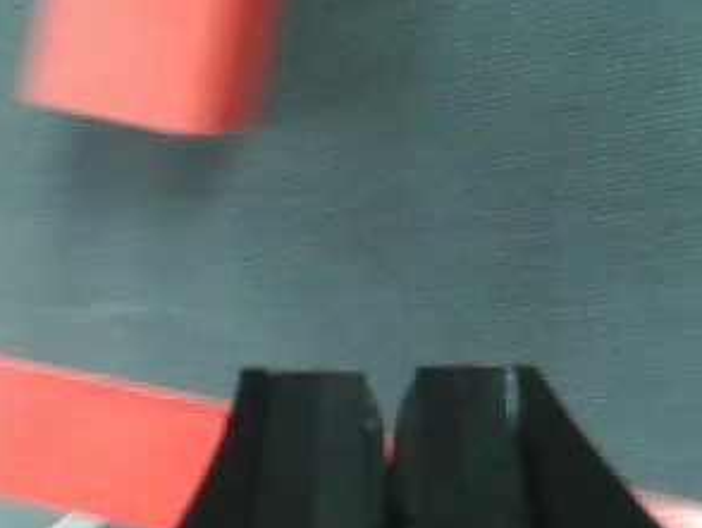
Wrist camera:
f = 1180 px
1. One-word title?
Reaching
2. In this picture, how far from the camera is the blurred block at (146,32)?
0.225 m.
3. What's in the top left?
It's a blurry red, block-shaped object, cut off by the top edge of the picture.
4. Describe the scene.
A dark blue-green, finely textured surface fills most of this blurry close-up. There is a red block-like object at the upper left and a flat-looking red shape at the lower left. Two black gripper fingers reach in from the bottom, with a bit of something pinkish at the lower right.
